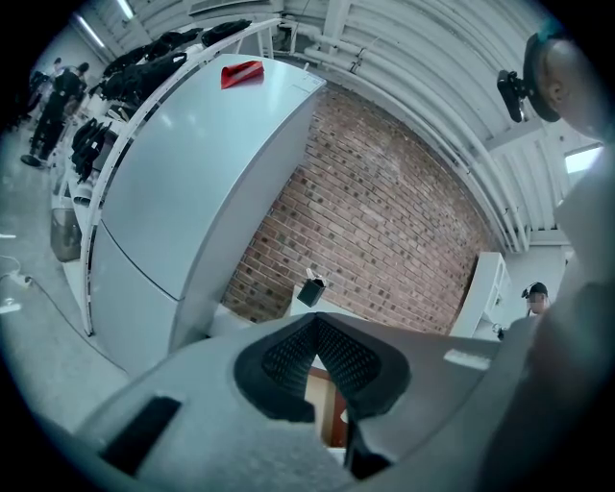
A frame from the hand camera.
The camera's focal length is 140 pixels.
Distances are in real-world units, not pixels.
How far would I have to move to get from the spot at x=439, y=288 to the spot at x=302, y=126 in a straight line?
168.2 cm

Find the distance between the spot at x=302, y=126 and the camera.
49.6 cm

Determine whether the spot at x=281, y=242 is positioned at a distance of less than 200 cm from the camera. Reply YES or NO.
YES

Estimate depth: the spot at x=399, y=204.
104.7 cm

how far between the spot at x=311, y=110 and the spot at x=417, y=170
115.3 cm

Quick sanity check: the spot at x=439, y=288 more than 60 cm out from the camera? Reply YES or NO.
YES

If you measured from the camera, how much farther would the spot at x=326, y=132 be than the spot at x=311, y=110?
51.7 cm

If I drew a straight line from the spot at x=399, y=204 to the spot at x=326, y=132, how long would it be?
82.1 cm

